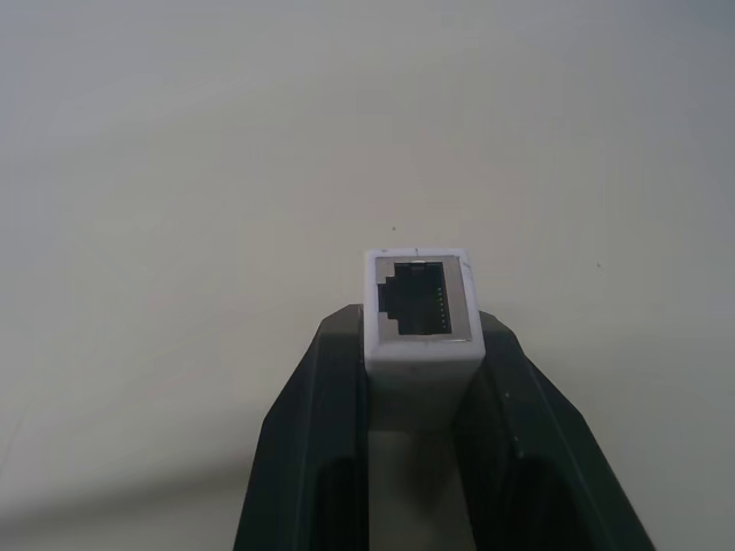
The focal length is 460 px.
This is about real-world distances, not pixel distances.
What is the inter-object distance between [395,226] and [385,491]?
0.072 meters

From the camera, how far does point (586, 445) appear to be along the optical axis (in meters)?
0.061

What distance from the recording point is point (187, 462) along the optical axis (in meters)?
0.083

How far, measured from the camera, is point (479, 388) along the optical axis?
0.070 meters

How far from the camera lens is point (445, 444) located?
0.283ft

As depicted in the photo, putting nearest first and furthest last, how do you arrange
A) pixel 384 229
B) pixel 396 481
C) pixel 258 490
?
pixel 258 490, pixel 396 481, pixel 384 229

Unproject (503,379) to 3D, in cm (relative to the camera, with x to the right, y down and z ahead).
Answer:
(2.0, 1.5, 6.7)

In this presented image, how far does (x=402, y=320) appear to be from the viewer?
7.3 cm

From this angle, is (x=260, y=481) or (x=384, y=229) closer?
(x=260, y=481)

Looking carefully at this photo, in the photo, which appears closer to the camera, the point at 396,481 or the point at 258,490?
the point at 258,490

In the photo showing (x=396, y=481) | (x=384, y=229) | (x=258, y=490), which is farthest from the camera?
(x=384, y=229)

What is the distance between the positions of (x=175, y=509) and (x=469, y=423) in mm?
53

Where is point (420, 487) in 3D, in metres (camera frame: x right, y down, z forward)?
(0.010, 0.038, 0.083)

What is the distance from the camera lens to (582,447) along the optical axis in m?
0.061

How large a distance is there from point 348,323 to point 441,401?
0.021 metres

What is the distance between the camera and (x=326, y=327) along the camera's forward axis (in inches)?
3.12

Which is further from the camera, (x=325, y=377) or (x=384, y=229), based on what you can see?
(x=384, y=229)

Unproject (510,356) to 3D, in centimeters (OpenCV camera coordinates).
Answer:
(2.2, 1.2, 7.1)

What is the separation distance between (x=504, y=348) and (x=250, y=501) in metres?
0.043

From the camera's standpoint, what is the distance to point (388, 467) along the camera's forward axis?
0.084 metres

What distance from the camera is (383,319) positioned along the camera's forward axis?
72 mm
